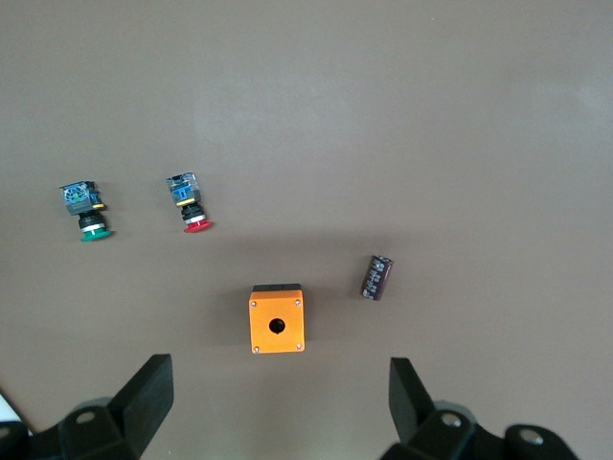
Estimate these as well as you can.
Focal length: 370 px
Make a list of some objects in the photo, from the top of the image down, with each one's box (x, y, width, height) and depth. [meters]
black cylindrical capacitor: [362, 256, 32, 45], 0.539 m
orange box: [249, 284, 56, 70], 0.508 m

